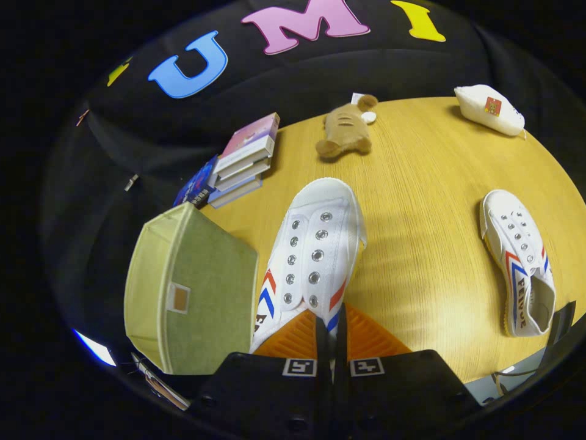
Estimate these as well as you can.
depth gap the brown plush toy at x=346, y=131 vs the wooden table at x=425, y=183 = 0.094 m
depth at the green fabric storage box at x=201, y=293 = 0.226 m
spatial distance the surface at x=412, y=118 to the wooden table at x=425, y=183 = 0.268 m
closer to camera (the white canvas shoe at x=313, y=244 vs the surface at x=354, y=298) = the white canvas shoe at x=313, y=244
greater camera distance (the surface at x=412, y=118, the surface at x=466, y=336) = the surface at x=412, y=118
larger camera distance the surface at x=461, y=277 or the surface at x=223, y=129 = the surface at x=223, y=129
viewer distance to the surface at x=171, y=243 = 0.216 m
